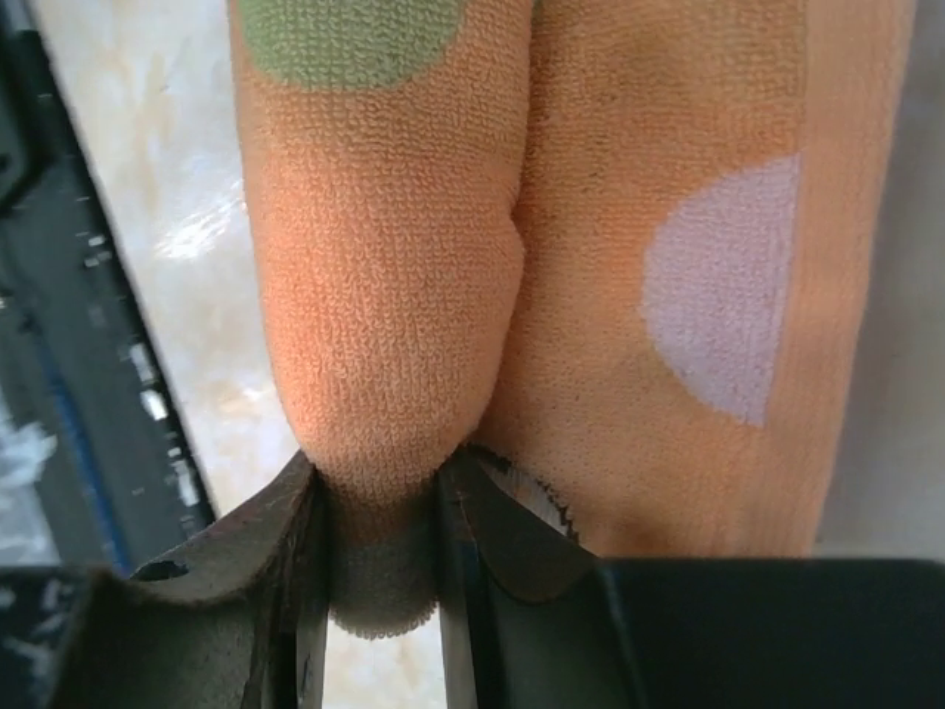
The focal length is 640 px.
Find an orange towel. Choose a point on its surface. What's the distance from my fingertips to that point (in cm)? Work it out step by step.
Where the fingertips would meet: pixel (391, 447), depth: about 14.9 cm
Orange towel: pixel (566, 177), depth: about 11.5 cm
Ahead = object depth - fingertip depth = 11.5 - 14.9 = -3.4 cm
Right of the fingertips: about 3.3 cm
Down from the fingertips: about -5.3 cm
Total distance = sqrt(ahead^2 + right^2 + down^2) = sqrt((-3.4)^2 + 3.3^2 + (-5.3)^2) = 7.1 cm
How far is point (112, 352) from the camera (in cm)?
24.5
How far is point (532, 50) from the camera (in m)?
0.113
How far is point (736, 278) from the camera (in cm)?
10.4
